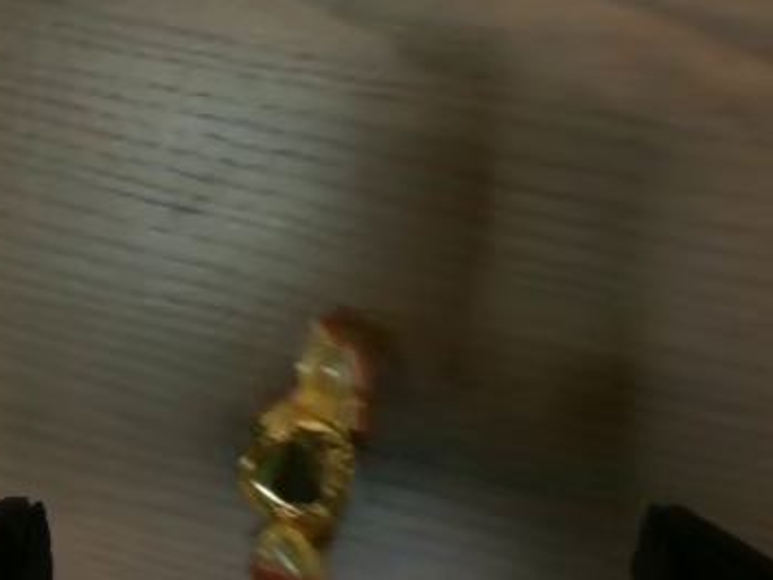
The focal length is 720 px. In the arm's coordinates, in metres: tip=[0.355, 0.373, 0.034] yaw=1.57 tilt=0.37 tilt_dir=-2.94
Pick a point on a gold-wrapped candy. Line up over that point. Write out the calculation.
Gold-wrapped candy: pixel (307, 449)
Where the gripper would land: (369, 426)
Gap right in the image ≈ -0.011 m
Gap up in the image ≈ -0.003 m
Image right, in the arm's axes = (cos(yaw), sin(yaw)) = (cos(1.57), sin(1.57)) = (0.001, 1.000)
Image up, in the arm's axes = (-sin(yaw), cos(yaw)) = (-1.000, 0.001)
Move = gap right × image right + gap up × image up = -0.011 × (0.001, 1.000) + (-0.003) × (-1.000, 0.001) = (0.003, -0.011) m
New position = tip + move = (0.355, 0.373) + (0.003, -0.011) = (0.358, 0.362) m
Distance to move = √(0.003² + (-0.011)²) = 0.011 m
Lined up before the move (within 0.02 m)? 0.011 < 0.02, so yes
